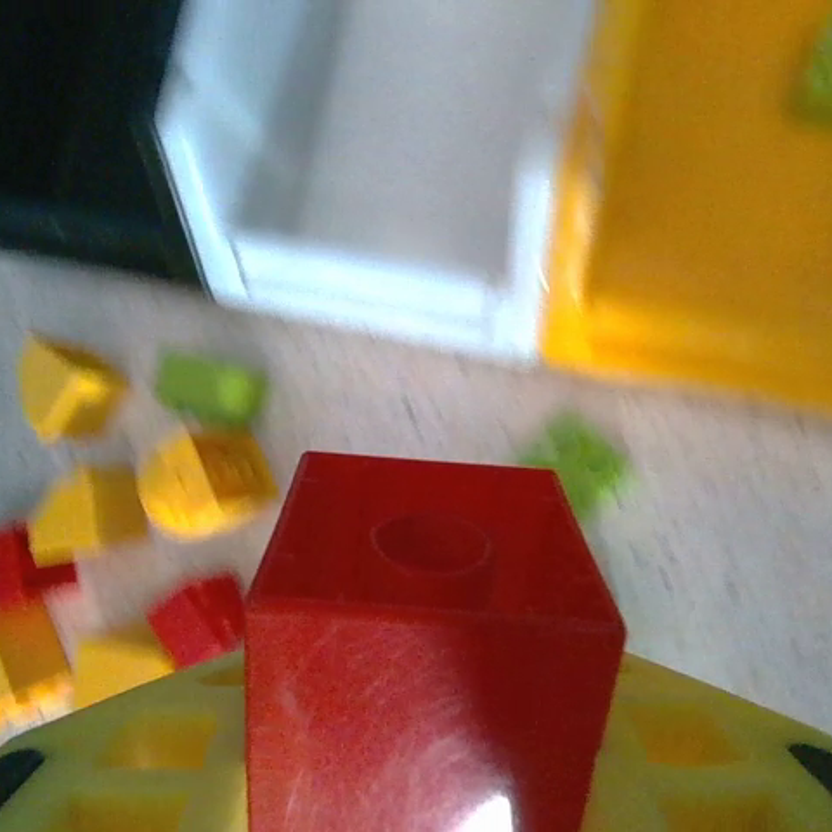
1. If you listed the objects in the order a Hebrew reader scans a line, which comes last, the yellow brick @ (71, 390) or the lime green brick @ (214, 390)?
the yellow brick
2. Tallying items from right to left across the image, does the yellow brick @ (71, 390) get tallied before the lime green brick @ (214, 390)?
no
